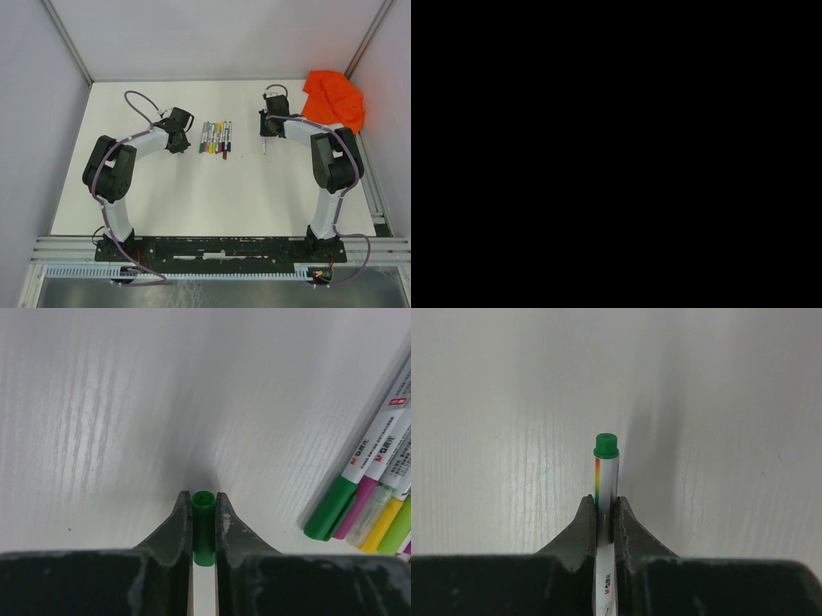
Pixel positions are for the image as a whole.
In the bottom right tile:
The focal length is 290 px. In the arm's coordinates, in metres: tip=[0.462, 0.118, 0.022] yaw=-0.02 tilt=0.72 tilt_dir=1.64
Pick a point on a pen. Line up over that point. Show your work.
Pen: at (606, 483)
Where the gripper would land: (609, 495)
Offset right in the image ≈ 0.002 m
Offset up in the image ≈ 0.015 m
Image right, in the arm's axes = (cos(yaw), sin(yaw)) = (cos(-0.02), sin(-0.02)) = (1.000, -0.020)
Image up, in the arm's axes = (-sin(yaw), cos(yaw)) = (0.020, 1.000)
Move = offset right × image right + offset up × image up = 0.002 × (1.000, -0.020) + 0.015 × (0.020, 1.000) = (0.002, 0.015) m
Target = tip + move = (0.462, 0.118) + (0.002, 0.015) = (0.464, 0.133) m
Length of the move = √(0.002² + 0.015²) = 0.015 m
Lined up before the move (within 0.02 m)? 0.015 < 0.02, so yes
